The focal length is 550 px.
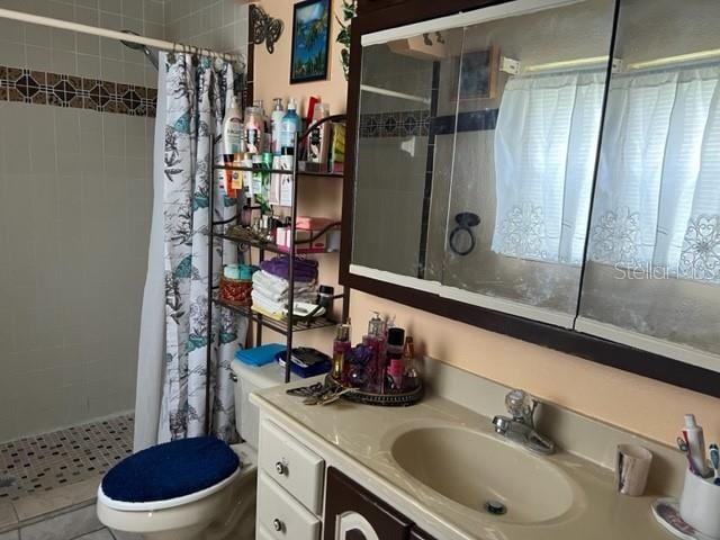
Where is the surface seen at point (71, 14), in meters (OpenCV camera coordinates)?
(-1.39, -1.23, 2.64)

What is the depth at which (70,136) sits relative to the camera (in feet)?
8.91

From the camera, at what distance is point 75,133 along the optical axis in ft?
8.95

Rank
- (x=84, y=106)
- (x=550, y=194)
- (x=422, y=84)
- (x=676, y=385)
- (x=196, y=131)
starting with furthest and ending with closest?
(x=84, y=106)
(x=196, y=131)
(x=422, y=84)
(x=550, y=194)
(x=676, y=385)

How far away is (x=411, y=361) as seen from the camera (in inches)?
59.9

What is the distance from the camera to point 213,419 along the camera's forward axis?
2316 mm

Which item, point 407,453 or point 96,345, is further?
point 96,345

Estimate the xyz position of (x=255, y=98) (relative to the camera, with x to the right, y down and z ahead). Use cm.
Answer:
(-42, -69, 220)

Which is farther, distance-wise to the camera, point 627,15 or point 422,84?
point 422,84

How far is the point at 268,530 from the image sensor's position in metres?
1.45

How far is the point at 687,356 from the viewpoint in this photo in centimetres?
100

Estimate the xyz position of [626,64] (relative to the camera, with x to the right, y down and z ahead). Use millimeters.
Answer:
(542, -418, 1116)

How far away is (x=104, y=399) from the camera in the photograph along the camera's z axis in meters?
3.06

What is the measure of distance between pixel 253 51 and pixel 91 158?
1167 mm

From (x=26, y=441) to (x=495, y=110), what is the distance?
2.79m

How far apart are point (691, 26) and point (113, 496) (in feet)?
6.09

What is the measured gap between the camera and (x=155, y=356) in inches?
90.0

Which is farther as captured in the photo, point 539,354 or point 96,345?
point 96,345

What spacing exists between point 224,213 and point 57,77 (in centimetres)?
121

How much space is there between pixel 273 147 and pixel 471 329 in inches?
37.2

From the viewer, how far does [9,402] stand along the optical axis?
9.07 feet

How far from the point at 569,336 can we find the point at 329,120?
101cm

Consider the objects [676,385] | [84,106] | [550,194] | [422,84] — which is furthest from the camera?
[84,106]
